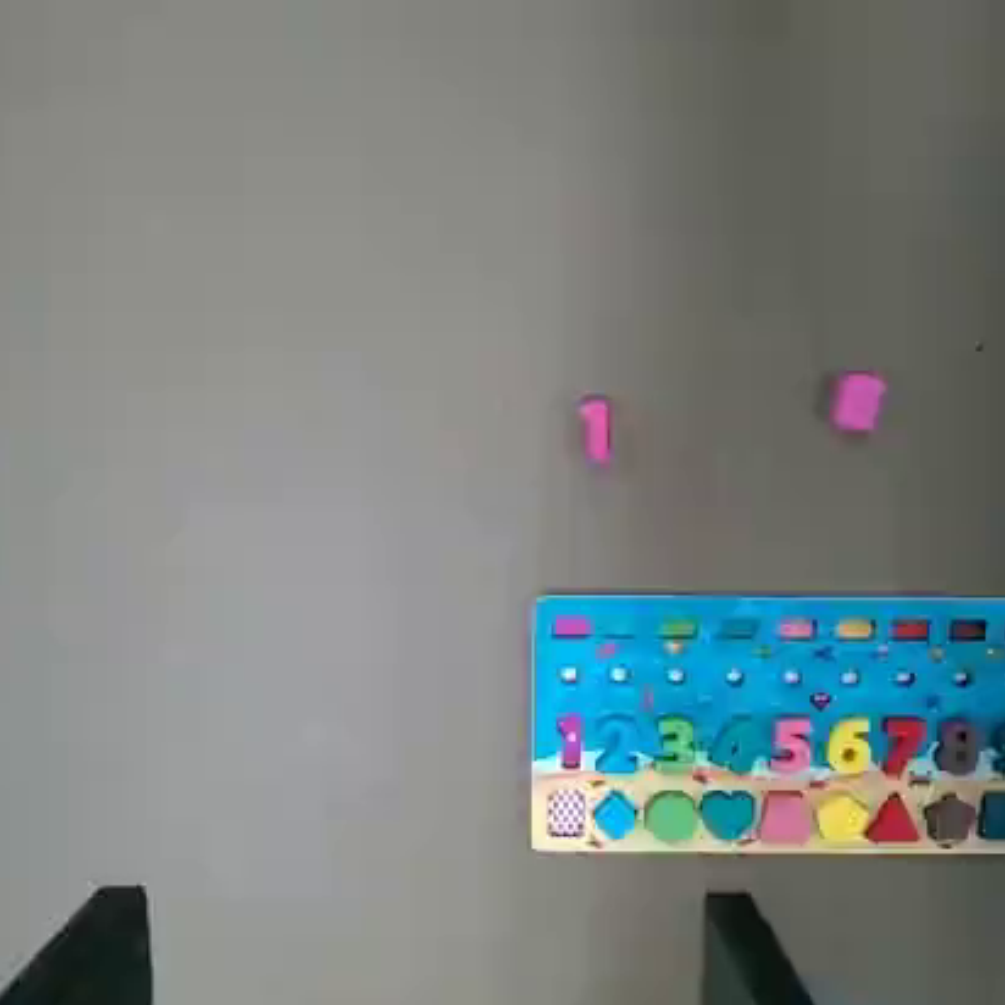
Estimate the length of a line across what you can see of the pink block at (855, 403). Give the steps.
True size ≈ 3.8 cm
Edge pixels: (849, 433), (863, 371)
Size in the image = √((863 − 849)² + (433 − 371)²) = 64 px
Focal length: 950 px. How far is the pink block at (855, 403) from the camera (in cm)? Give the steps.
Depth = focal length × true size / size in the image = 950 × 3.8 / 64 = 56.4 cm
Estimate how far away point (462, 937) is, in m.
0.668
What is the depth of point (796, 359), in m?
0.593
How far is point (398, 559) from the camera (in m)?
0.620
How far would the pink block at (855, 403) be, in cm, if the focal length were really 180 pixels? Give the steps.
Depth = focal length × true size / size in the image = 180 × 3.8 / 64 = 10.7 cm
